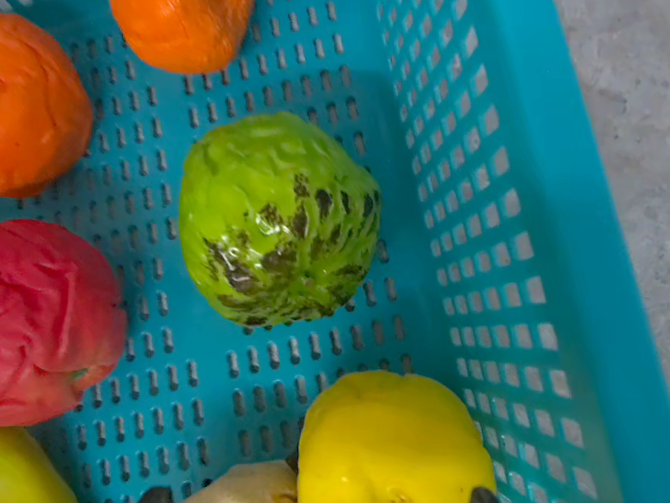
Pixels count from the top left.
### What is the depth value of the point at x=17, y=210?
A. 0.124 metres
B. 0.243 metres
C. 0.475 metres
B

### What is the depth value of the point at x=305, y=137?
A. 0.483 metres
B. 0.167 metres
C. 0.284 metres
B

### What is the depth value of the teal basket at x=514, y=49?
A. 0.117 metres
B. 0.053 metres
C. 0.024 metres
A

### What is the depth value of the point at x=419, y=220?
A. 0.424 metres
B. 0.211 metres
B

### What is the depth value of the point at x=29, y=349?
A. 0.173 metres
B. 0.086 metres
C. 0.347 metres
A

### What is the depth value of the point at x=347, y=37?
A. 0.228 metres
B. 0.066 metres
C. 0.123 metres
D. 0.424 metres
A

